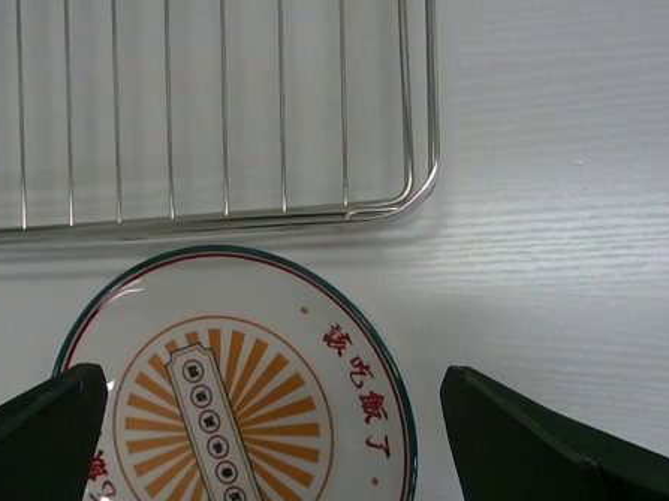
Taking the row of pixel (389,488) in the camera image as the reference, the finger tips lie above it.
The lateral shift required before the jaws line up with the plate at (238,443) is 2 cm left.
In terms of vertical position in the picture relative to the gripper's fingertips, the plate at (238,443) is further down.
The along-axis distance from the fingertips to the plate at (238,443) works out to 6 cm.
